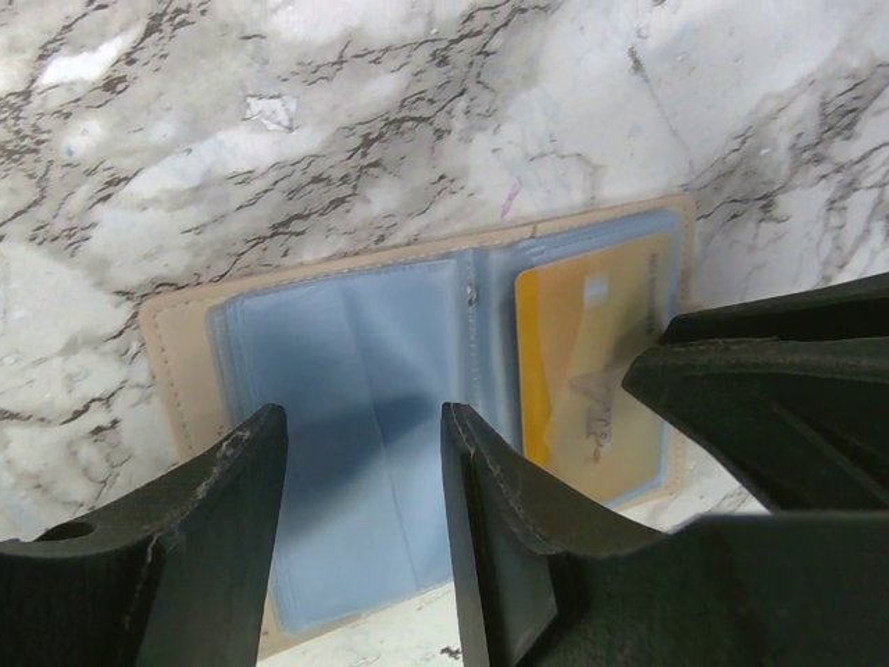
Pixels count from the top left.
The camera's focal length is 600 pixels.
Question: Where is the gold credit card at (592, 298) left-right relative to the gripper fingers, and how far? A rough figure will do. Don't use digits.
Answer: Right six centimetres.

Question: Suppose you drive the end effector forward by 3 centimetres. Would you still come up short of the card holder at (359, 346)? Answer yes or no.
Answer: No.

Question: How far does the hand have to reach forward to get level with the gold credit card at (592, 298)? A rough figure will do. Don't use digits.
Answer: Four centimetres.

